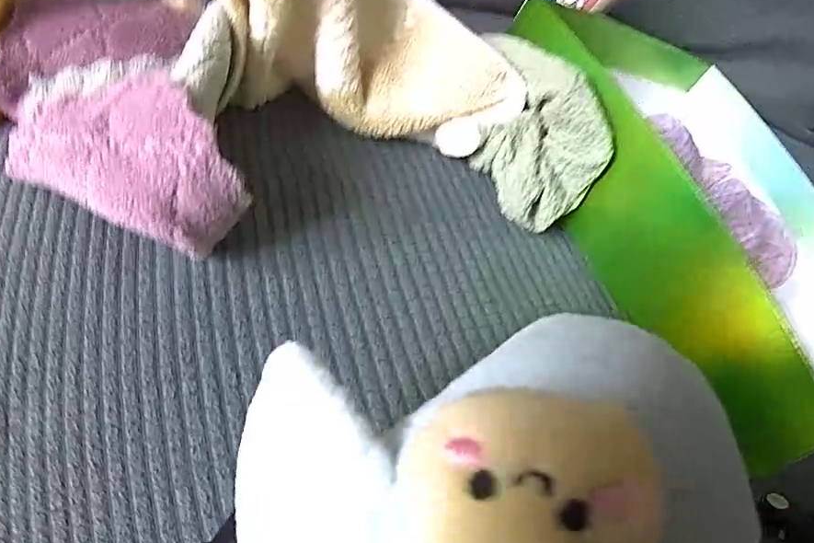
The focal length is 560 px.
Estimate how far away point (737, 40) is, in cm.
60.0
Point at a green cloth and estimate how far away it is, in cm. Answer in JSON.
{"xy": [547, 151], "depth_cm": 25.7}
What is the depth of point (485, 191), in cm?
28.0
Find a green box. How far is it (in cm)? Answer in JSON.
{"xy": [694, 261], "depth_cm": 23.0}
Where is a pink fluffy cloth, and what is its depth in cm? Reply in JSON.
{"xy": [124, 151], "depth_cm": 14.6}
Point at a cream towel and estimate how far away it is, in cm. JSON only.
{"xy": [345, 40], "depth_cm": 21.7}
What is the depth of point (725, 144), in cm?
40.3
